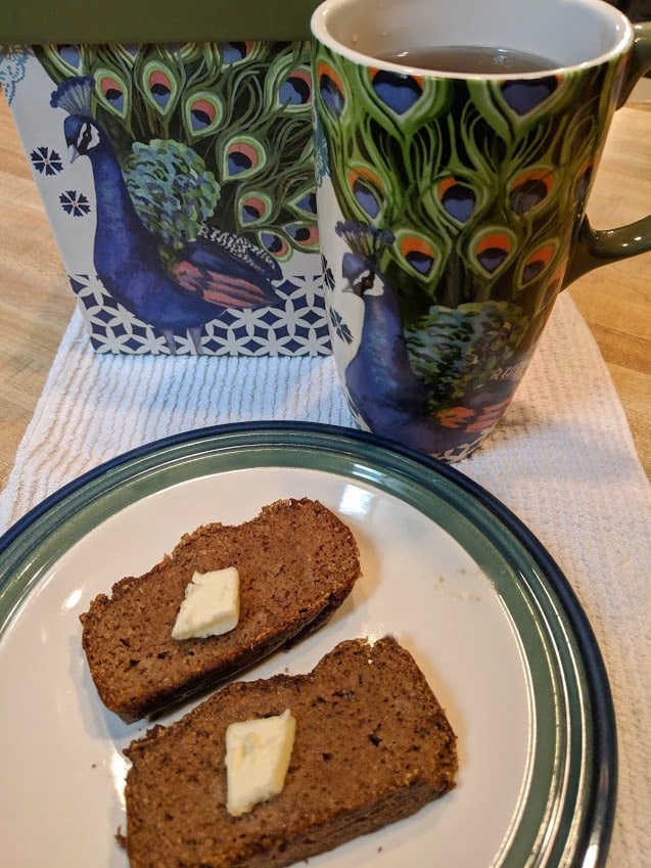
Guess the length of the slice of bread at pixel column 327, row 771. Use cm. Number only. 10.6
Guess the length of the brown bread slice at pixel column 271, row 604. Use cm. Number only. 10.1
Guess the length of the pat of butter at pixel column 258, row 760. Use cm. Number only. 3.6
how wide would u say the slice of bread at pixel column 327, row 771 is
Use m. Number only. 0.054
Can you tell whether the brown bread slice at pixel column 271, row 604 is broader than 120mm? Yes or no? No.
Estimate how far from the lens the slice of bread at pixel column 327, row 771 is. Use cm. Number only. 30.4
